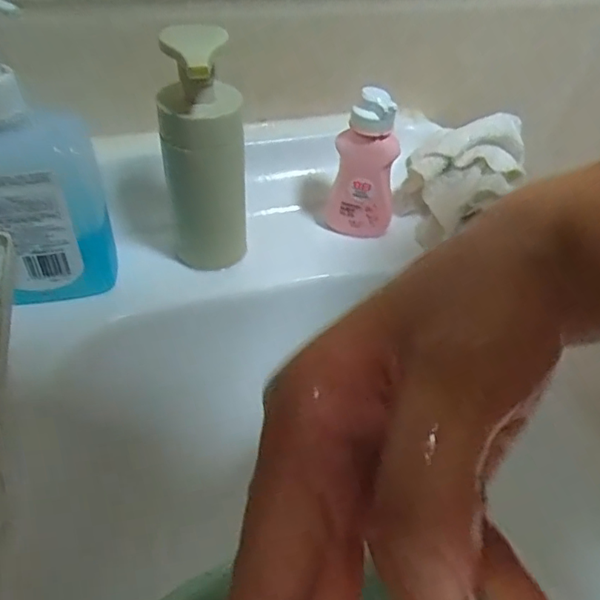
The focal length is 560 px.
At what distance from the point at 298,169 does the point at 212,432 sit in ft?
0.713

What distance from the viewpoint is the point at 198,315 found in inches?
15.43

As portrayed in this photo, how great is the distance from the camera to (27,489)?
0.348 meters

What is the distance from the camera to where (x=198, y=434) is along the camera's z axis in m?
0.398

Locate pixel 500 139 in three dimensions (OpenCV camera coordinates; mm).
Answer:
(159, -127, 444)

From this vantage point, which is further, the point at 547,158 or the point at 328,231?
the point at 547,158

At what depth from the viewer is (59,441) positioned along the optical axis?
35.9cm

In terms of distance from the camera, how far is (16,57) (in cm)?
38.9

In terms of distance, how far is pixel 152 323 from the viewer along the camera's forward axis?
0.379 meters

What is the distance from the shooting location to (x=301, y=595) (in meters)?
0.134

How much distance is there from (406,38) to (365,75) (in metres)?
0.041

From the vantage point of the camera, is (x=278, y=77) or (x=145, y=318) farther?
(x=278, y=77)

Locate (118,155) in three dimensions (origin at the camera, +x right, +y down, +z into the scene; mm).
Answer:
(-137, -108, 422)

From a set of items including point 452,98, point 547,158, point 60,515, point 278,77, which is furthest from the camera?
point 547,158

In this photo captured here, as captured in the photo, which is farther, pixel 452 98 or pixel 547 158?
pixel 547 158

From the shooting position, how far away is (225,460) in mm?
402

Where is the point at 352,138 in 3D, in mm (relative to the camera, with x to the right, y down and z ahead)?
(37, -113, 393)

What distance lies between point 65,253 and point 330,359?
0.254 metres

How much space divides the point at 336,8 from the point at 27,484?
0.387m

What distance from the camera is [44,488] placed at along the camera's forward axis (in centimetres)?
35.3

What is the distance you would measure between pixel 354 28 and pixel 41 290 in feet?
0.963

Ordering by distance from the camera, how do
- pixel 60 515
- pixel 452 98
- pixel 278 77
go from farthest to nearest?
pixel 452 98 > pixel 278 77 > pixel 60 515

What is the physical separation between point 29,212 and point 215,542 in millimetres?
246
